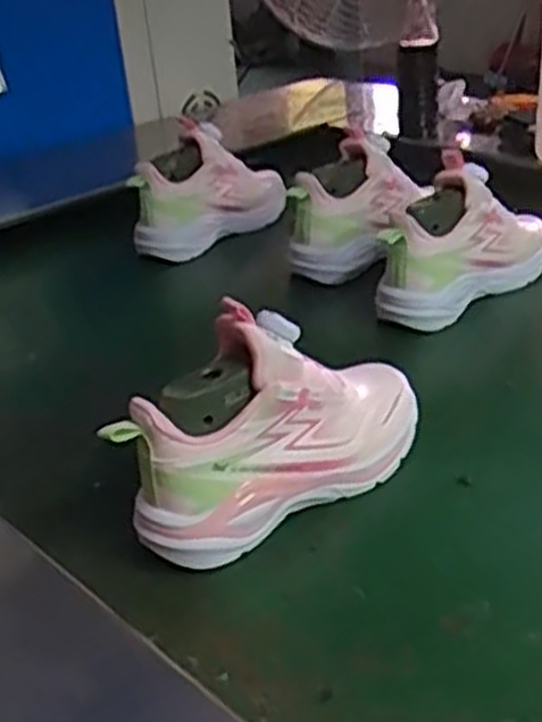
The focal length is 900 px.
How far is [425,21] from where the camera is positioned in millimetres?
1250

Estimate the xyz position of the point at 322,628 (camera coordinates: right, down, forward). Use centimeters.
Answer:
(2.9, 15.0, 49.4)

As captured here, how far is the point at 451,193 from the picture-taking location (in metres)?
0.811

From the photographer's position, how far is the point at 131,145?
4.874ft

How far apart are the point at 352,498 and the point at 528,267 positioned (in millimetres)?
397

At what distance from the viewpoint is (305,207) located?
0.909 m

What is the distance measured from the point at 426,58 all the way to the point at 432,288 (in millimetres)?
584

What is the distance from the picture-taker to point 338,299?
926mm

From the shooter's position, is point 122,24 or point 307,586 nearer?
point 307,586

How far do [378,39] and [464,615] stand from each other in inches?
62.97

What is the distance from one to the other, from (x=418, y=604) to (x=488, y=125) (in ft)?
3.082

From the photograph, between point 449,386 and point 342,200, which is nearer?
point 449,386

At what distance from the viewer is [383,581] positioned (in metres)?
0.527

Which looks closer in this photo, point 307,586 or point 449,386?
point 307,586

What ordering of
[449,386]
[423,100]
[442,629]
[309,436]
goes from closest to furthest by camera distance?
1. [442,629]
2. [309,436]
3. [449,386]
4. [423,100]

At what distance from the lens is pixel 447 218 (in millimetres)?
806

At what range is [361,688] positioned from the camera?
0.455 meters

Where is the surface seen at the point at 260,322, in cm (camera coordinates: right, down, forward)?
(-0.6, -2.3, 56.1)

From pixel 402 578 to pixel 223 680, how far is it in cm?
12.7

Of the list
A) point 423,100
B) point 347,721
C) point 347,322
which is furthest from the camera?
point 423,100

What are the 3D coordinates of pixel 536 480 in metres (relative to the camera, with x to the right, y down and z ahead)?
(0.184, 0.083, 0.610)

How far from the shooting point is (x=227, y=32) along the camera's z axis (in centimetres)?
153.0

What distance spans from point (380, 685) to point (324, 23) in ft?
4.644
